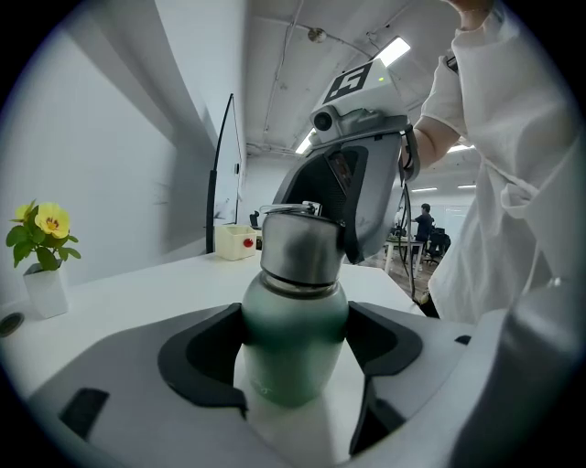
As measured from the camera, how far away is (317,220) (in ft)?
0.24

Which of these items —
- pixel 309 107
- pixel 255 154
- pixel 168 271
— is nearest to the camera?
pixel 168 271

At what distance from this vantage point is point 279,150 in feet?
15.41

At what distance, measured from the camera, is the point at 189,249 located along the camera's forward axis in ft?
3.62

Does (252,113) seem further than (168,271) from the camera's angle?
Yes

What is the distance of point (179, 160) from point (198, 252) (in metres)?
0.96

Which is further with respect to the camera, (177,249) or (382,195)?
(177,249)

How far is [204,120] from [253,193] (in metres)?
4.71

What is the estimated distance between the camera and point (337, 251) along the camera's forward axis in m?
0.08

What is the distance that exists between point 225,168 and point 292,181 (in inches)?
44.38

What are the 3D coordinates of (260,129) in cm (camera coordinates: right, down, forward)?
(-101.5, -324.1, 353.6)

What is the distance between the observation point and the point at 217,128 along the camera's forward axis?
3.364ft

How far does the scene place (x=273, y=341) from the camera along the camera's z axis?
0.238 feet

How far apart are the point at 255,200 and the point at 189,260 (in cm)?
525.0

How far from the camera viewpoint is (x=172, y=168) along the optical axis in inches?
27.81

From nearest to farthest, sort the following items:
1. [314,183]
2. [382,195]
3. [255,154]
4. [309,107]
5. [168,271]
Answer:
[382,195] → [314,183] → [168,271] → [309,107] → [255,154]

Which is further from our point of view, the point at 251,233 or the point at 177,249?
the point at 177,249

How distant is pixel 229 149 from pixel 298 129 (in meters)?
3.69

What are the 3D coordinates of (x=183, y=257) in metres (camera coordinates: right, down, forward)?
(-0.949, 0.192, 0.996)

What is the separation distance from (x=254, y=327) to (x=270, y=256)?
0.161 feet

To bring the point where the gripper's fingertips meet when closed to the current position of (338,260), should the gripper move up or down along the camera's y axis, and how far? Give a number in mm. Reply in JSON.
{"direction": "up", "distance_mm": 37}

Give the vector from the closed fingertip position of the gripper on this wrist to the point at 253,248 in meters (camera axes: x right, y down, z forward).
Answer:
(-0.163, -0.003, 0.404)

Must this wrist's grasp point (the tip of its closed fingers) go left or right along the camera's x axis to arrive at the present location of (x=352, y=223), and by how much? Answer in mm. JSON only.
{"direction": "right", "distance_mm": 21}

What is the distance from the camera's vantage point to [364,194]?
6.7 centimetres

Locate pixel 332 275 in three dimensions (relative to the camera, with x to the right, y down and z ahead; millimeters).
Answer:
(24, 25, 83)

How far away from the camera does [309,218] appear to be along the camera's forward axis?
0.07m

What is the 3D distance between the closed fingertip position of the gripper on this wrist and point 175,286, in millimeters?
273
